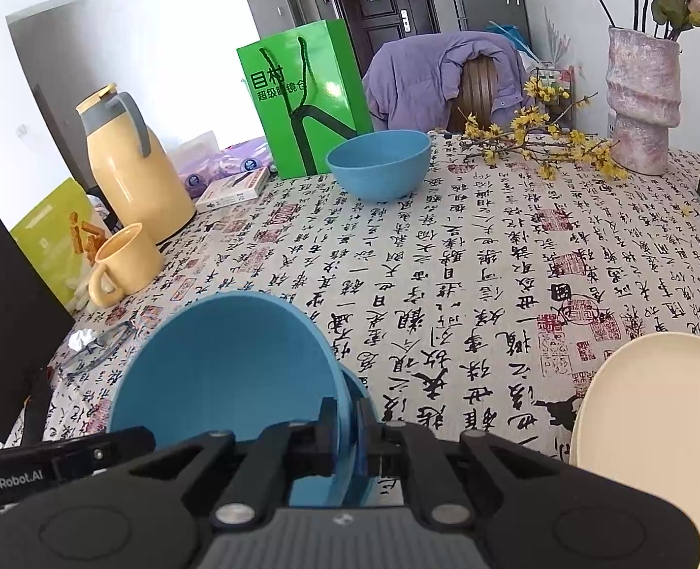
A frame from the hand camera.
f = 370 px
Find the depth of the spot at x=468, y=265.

14.0 in.

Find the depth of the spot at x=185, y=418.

7.1 in.

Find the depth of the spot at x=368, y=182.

17.4 in.

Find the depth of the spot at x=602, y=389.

7.5 in.

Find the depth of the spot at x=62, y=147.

120.8 in.

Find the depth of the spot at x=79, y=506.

1.7 in.

